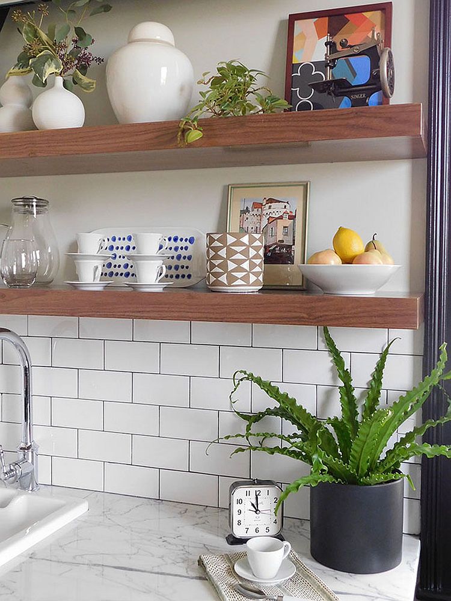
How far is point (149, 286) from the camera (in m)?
1.493
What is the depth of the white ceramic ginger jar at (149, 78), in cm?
148.9
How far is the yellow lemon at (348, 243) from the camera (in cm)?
136.3
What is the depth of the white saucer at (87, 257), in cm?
154.0
